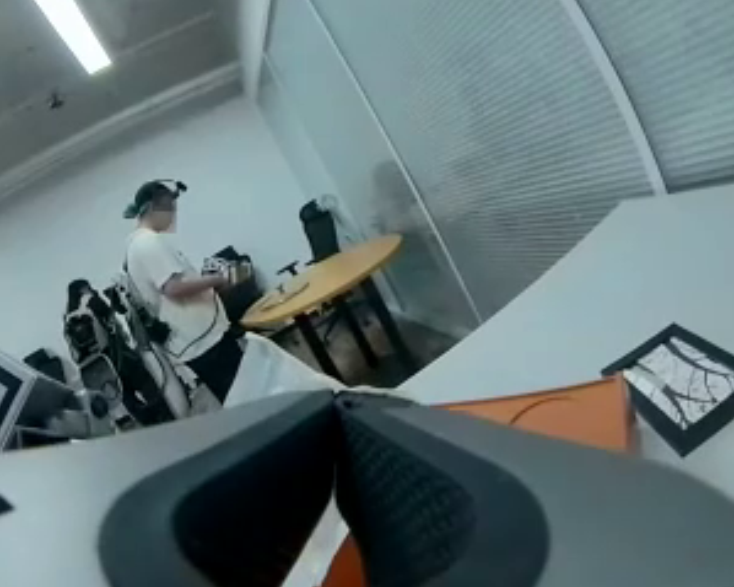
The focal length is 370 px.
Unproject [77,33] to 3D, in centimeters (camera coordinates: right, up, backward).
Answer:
(-185.7, 156.8, -155.3)

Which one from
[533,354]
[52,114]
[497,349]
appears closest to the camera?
[533,354]

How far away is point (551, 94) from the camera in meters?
0.81

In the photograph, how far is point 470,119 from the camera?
1.12m

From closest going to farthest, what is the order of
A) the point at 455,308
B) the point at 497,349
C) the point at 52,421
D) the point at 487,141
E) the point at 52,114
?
1. the point at 52,421
2. the point at 497,349
3. the point at 487,141
4. the point at 455,308
5. the point at 52,114

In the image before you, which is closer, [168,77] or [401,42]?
[401,42]

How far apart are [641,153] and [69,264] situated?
442.4 centimetres

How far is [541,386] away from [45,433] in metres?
0.51

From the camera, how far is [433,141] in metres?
1.37

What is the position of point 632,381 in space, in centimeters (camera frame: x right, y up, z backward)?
(29.4, -11.0, -38.1)

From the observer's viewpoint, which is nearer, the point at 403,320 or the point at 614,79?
the point at 614,79

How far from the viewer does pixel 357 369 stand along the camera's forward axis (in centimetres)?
255.6

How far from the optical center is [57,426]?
18.2cm

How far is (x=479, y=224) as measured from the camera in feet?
4.73

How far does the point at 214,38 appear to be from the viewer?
10.197 feet

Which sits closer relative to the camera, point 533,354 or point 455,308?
point 533,354

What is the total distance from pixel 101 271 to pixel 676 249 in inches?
166.36

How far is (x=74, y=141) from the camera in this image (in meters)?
2.62

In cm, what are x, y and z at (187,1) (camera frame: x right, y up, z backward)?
(-174.5, 277.9, -261.5)

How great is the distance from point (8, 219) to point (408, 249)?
13.476ft

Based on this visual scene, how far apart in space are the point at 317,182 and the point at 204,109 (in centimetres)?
163.5

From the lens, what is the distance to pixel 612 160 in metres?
0.79

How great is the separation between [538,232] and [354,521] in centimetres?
124.7
